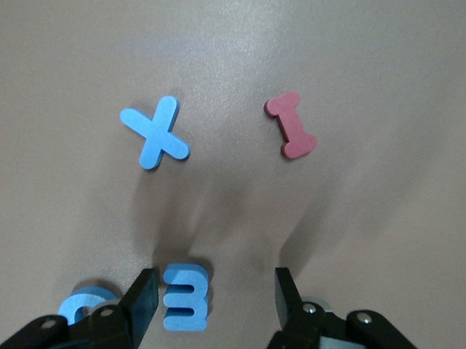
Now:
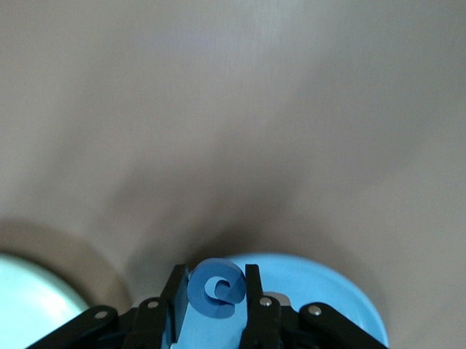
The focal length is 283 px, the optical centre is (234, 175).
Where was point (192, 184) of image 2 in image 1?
out of view
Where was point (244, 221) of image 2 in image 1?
out of view
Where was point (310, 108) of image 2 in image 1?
out of view
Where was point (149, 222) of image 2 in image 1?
out of view
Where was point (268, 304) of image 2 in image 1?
on the gripper
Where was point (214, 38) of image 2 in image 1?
out of view
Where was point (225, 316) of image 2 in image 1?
moved
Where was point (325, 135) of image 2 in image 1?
out of view
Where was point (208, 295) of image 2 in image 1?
moved
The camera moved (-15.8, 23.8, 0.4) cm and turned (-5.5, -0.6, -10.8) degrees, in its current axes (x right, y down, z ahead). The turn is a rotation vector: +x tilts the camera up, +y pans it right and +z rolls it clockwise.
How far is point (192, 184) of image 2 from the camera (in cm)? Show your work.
Match in image 1: out of view, so can't triangulate
Depth ≈ 21.4 cm
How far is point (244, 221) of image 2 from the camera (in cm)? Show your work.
Match in image 1: out of view, so can't triangulate
Depth ≈ 22.0 cm
